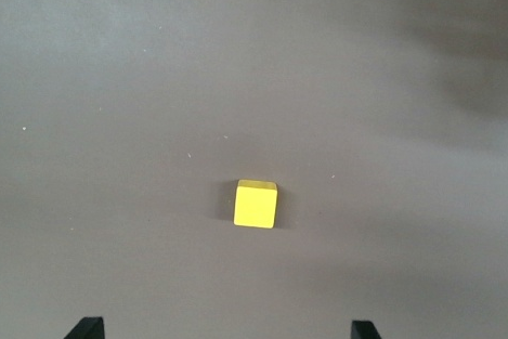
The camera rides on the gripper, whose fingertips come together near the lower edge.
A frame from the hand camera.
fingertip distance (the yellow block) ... 0.356 m
